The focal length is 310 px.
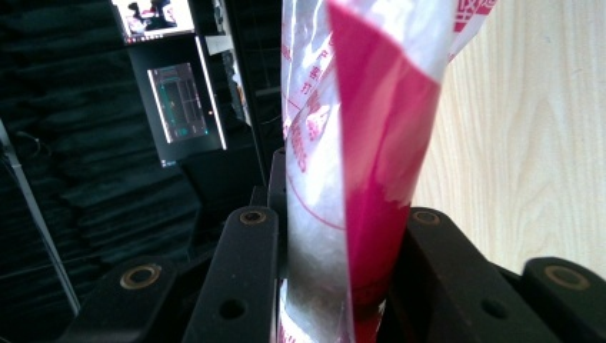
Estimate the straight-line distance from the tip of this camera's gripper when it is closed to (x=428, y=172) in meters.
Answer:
0.273

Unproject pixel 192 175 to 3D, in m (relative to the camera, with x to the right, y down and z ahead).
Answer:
(-0.882, 0.026, 2.468)

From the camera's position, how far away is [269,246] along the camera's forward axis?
0.067m

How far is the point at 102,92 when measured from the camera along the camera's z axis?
9.014 ft

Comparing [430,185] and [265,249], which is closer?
[265,249]

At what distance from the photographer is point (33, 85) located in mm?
2672

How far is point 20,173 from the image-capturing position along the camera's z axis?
2.765 metres

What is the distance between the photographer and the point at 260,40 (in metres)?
2.691

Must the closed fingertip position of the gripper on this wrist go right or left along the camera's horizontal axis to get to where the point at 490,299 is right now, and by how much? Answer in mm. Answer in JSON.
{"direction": "right", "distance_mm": 22}

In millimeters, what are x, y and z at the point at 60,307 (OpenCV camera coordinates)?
(-2397, 1347, 3044)

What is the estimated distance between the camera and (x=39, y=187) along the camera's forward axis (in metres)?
2.831

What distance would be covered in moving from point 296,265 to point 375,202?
27mm

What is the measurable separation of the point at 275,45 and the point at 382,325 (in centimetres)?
288.5

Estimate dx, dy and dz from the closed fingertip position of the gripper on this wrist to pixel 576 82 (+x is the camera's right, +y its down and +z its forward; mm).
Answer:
(151, -55, 69)

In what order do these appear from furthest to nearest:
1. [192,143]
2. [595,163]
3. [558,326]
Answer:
[192,143] → [595,163] → [558,326]

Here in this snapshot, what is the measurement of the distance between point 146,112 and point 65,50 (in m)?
1.175

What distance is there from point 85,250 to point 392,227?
369.4cm

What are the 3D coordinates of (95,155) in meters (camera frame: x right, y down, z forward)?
(-1.908, -0.154, 2.825)

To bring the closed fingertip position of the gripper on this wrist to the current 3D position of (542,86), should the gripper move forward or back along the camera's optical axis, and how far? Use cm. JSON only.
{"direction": "forward", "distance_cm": 8.8}

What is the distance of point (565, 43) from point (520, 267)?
17.4 centimetres

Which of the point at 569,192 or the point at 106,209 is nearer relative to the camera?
the point at 569,192

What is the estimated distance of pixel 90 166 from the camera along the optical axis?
283.9cm

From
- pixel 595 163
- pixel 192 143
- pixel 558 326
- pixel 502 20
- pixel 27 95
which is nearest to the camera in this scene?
pixel 558 326

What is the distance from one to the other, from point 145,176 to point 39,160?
36.17 inches

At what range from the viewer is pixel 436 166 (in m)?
0.332

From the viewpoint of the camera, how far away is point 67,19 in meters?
2.628

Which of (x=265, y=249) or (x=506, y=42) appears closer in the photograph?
(x=265, y=249)
